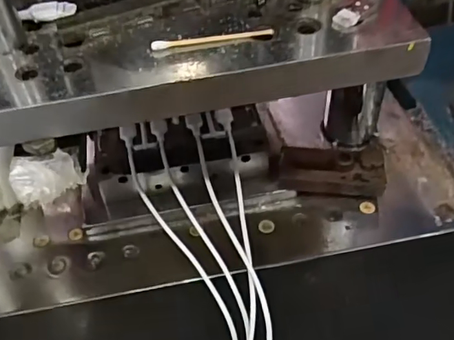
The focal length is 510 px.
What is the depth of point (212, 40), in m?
0.286
